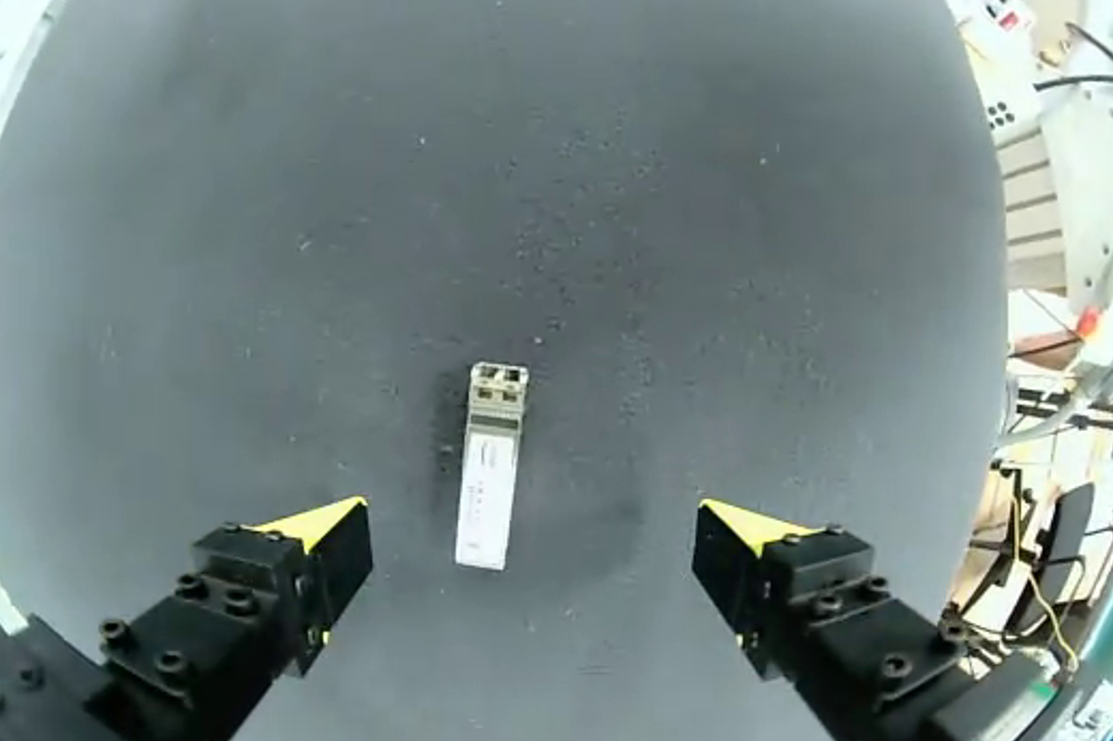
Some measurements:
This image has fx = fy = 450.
what is distance of the optical module to the camera
Spell it out. eleven centimetres
Does the optical module measure less than 2.9 centimetres from side to side? yes
